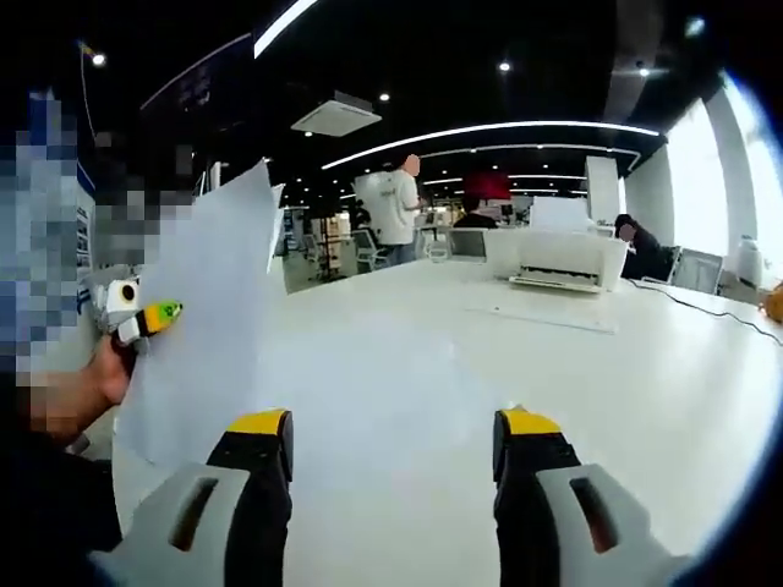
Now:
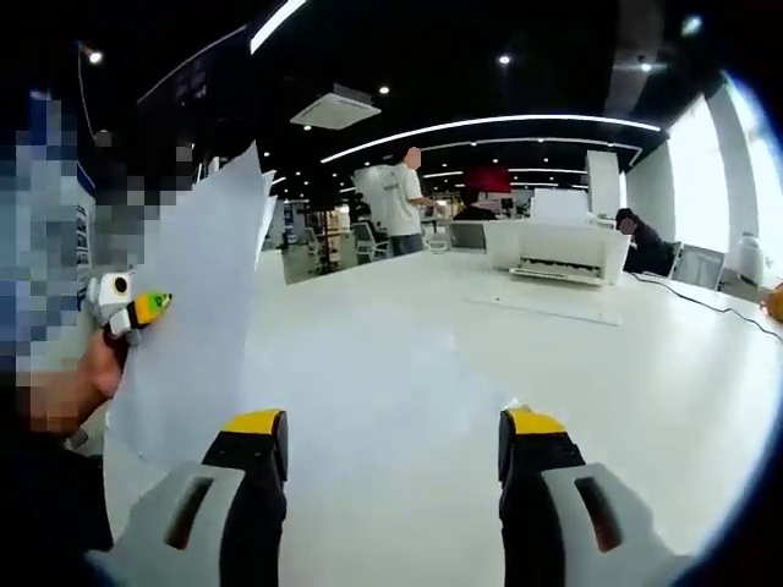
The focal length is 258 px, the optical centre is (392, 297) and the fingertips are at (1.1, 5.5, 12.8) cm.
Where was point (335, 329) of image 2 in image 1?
[340, 337]
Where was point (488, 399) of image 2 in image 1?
[486, 404]
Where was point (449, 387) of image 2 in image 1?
[449, 393]
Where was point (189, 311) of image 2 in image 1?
[197, 318]
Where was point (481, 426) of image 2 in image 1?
[479, 433]
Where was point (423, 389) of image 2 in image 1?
[424, 396]
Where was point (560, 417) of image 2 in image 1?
[556, 418]
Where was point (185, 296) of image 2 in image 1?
[193, 303]
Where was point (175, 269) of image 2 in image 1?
[182, 277]
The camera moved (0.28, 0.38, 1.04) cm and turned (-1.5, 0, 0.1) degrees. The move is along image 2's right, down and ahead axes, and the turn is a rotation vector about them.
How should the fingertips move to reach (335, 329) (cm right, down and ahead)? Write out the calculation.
Same point in image 1: (340, 337)
Lens distortion: small
Corrected for the turn = (340, 337) rotated by (1.5, 0, -0.1) degrees = (340, 330)
Parallax in x = 340 − 335 = 5 px, too small to triangulate
Depth ≈ 36.4 cm
Right of the camera = (x − centre x) × depth / focal length = (335 − 392) × 36.4 / 258 = -8.0 cm
Down from the camera = (y − centre y) × depth / focal length = (329 − 297) × 36.4 / 258 = 4.5 cm
Offset = (right, down, depth) − fingertips = (-8.0, 4.5, 36.4) − (1.1, 5.5, 12.8) = (-9.1, -1.0, 23.6) cm
Would closing now pinch that exact spot? no
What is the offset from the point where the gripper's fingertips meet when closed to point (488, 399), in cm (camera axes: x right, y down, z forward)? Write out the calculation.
Same point in image 1: (486, 404)
Lens distortion: too large to triangulate
Depth ≈ 19.6 cm
Right of the camera ≈ 8.2 cm
Down from the camera ≈ 8.6 cm
Offset = (right, down, depth) − fingertips = (8.2, 8.6, 19.6) − (1.1, 5.5, 12.8) = (7.1, 3.1, 6.8) cm
Would closing now pinch that exact spot? no
